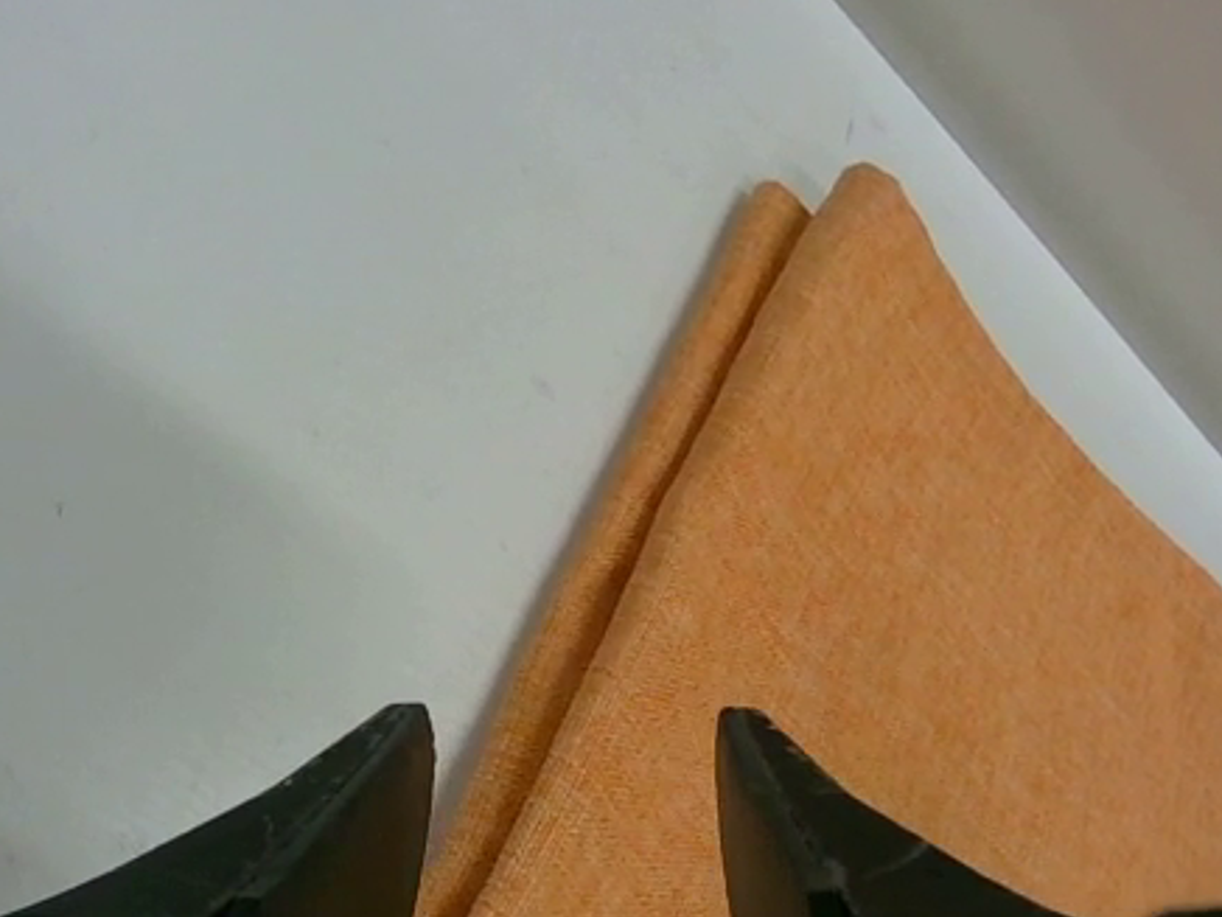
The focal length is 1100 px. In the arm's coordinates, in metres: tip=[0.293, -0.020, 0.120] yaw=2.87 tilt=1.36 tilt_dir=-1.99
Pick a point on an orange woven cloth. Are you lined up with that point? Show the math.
Orange woven cloth: at (853, 539)
Where the gripper would land if lowered straight down: (304, 867)
Offset right in the picture ≈ 0.167 m
Offset up in the picture ≈ 0.124 m
Picture right, in the arm's axes = (cos(yaw), sin(yaw)) = (cos(2.87), sin(2.87)) = (-0.963, 0.268)
Picture up, in the arm's axes = (-sin(yaw), cos(yaw)) = (-0.268, -0.963)
Move = offset right × picture right + offset up × picture up = 0.167 × (-0.963, 0.268) + 0.124 × (-0.268, -0.963) = (-0.194, -0.075) m
New position = tip + move = (0.293, -0.020) + (-0.194, -0.075) = (0.099, -0.095) m
Length of the move = √((-0.194)² + (-0.075)²) = 0.208 m
Lined up (within 0.02 m)? 0.208 ≥ 0.02, so no
